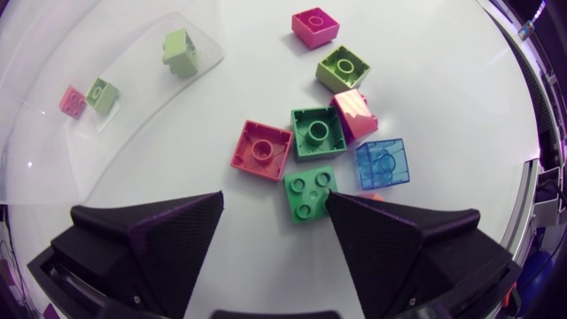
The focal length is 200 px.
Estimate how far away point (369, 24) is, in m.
0.179
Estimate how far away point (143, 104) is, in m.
0.160
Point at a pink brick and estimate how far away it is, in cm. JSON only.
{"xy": [263, 150], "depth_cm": 13.1}
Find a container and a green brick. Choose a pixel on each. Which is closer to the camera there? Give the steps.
Container: at (134, 81), depth ≈ 16.8 cm
Green brick: at (310, 190), depth ≈ 12.0 cm
Compare the depths: 12.0 < 16.8
Answer: green brick
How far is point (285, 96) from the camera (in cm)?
15.7
